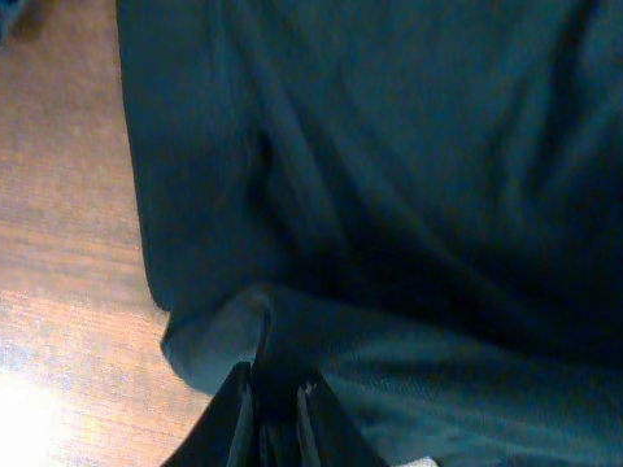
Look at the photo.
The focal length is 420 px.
* **finger-to-black garment at [414, 157] gap:** 6.2 inches
